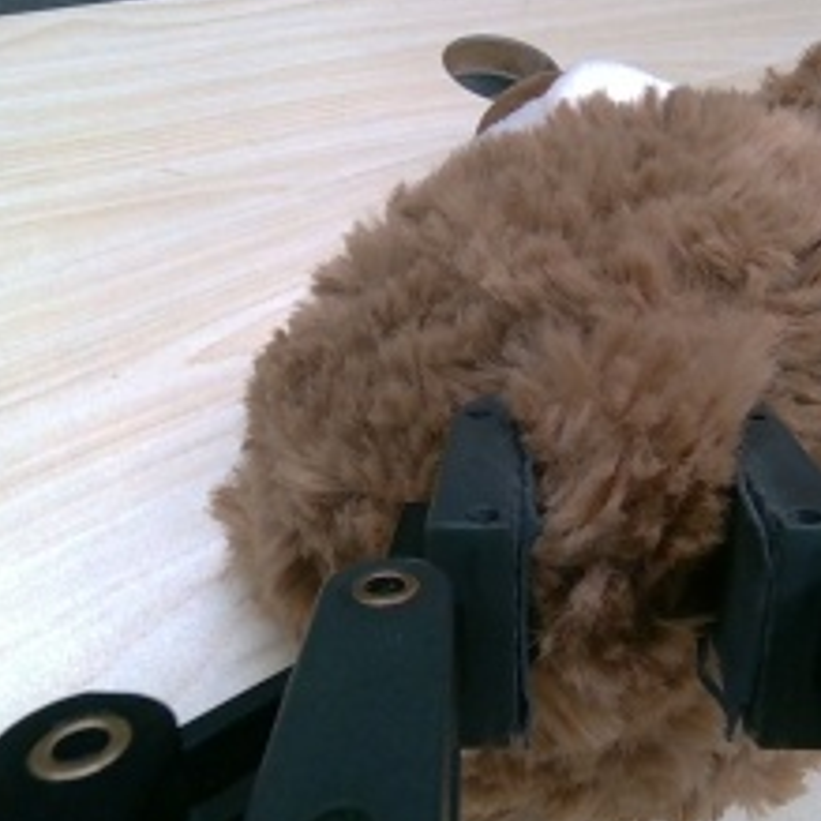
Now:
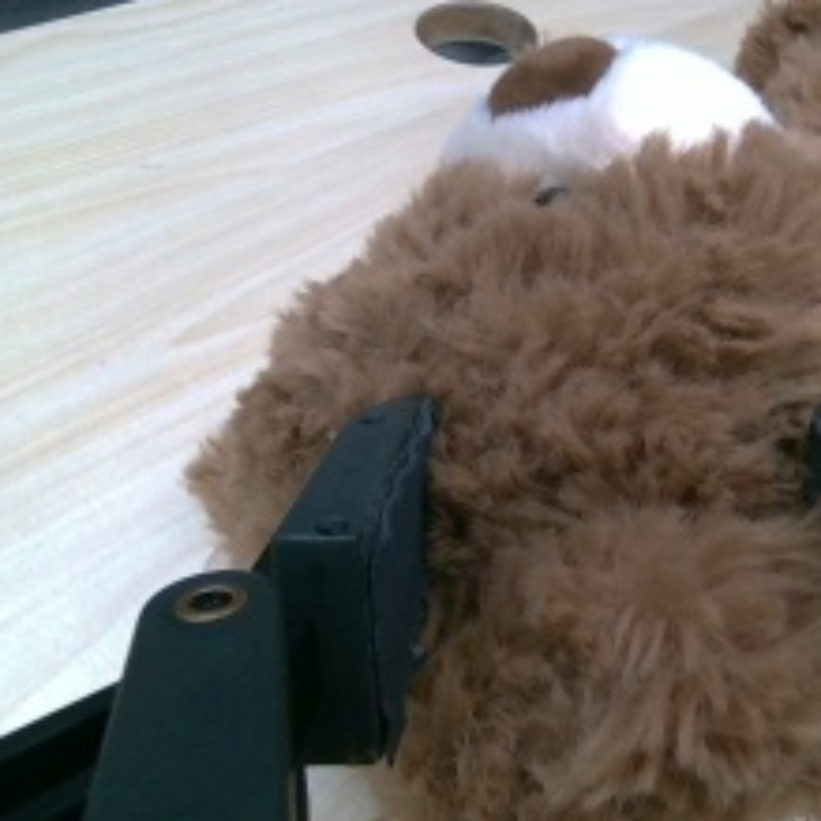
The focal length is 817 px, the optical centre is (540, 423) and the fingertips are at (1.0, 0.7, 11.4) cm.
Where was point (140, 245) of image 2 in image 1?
[158, 254]
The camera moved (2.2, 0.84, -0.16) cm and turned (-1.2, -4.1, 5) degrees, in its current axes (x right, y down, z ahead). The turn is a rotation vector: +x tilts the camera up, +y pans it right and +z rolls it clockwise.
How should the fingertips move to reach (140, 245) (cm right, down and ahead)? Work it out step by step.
Match in image 1: (158, 254)
Lens distortion: small
Without the rotation = (158, 254) rotated by (1.2, 4.1, -5) degrees = (212, 272)
Parallax in x = 212 − 140 = 72 px
Pixels from centre = 212 − 540 = -328 px
Depth = (focal length × move right − pixels from centre × move ahead) ÷ parallax = (817 × 2.2 − (-328) × (-0.16)) ÷ 72 = (1797.4 − 52.48) ÷ 72 = 1744.92 ÷ 72 = 24.2 cm
Right of the camera = (x − centre x) × depth ÷ focal length = (140 − 540) × 24.2 ÷ 817 = -11.8 cm
Down from the camera = (y − centre y) × depth ÷ focal length = (245 − 423) × 24.2 ÷ 817 = -5.3 cm
From the fingertips = (right, down, depth) − fingertips = (-11.8, -5.3, 24.2) − (1.0, 0.7, 11.4) = (-12.8, -6.0, 12.8) cm
Between the fingers? no
